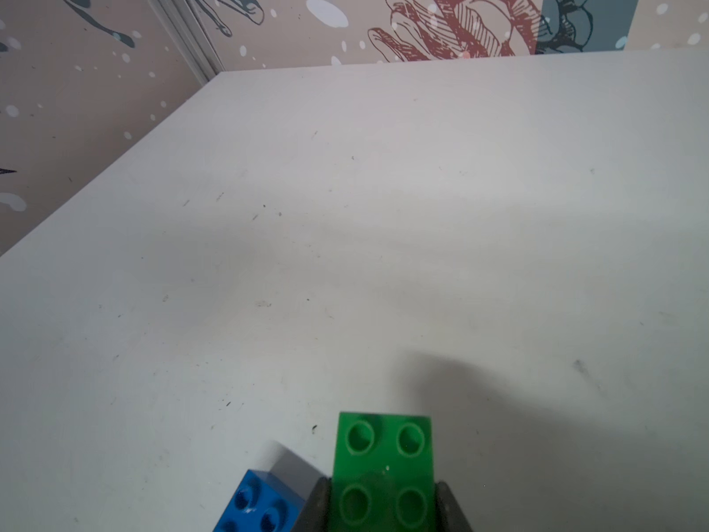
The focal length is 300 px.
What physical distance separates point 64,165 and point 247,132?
28.5cm

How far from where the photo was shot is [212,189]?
33.0cm

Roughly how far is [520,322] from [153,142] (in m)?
0.504

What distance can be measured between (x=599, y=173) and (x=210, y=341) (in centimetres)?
29.7

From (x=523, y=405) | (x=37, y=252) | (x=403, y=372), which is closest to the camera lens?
(x=523, y=405)

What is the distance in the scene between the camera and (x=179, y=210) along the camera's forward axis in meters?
0.323

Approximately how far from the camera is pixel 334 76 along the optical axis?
1.336ft

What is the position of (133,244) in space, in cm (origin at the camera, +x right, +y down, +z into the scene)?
(-21.2, -1.9, 31.2)

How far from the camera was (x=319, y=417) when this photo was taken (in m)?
0.166

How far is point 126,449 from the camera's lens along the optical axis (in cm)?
19.2

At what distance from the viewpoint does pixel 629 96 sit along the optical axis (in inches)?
9.06

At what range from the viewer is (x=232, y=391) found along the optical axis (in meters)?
0.191

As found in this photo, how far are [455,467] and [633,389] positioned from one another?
3.54 inches

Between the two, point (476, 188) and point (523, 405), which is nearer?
point (523, 405)

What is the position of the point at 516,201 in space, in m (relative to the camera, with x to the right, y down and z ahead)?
(0.118, -0.044, 0.206)

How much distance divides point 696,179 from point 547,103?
0.128 meters

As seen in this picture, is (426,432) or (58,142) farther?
(58,142)

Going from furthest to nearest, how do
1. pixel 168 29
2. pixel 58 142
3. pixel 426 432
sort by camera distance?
pixel 168 29, pixel 58 142, pixel 426 432

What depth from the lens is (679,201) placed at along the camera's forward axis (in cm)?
16.8

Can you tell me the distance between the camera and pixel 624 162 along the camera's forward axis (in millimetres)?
196

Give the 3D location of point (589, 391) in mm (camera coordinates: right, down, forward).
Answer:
(113, 56, 132)

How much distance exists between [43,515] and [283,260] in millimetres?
186

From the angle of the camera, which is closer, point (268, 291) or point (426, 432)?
point (426, 432)
